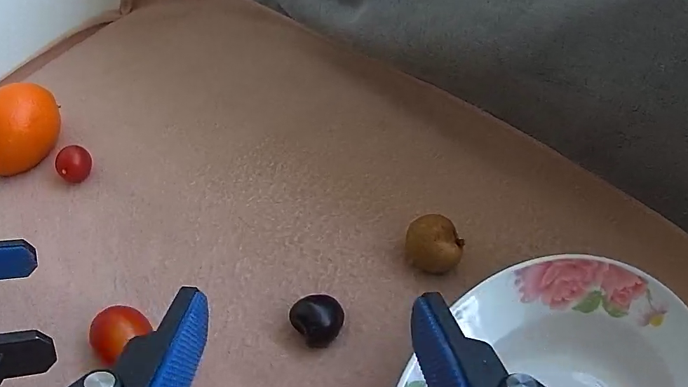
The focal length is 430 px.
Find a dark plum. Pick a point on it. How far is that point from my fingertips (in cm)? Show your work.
Where the fingertips would meet: pixel (309, 308), depth ≈ 12.9 cm
Dark plum: pixel (316, 319), depth ≈ 18.3 cm
Ahead = object depth - fingertip depth = 18.3 - 12.9 = 5.4 cm
Right of the fingertips ≈ 0.4 cm
Down from the fingertips ≈ 2.0 cm
Distance = √(ahead² + right² + down²) = √(5.4² + 0.4² + 2.0²) = 5.8 cm
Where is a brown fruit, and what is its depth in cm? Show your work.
Pixel: (433, 242)
Opposite edges: (427, 273), (440, 214)
Span in the image = √((440 - 427)² + (273 - 214)²) = 60 px
Real span ≈ 2.9 cm
Depth = focal length · real span / span in the image = 430 · 2.9 / 60 = 20.8 cm
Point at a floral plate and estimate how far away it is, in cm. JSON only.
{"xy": [653, 328], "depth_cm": 15.2}
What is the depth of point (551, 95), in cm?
19.9
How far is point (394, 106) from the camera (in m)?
0.281
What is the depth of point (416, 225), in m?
0.205
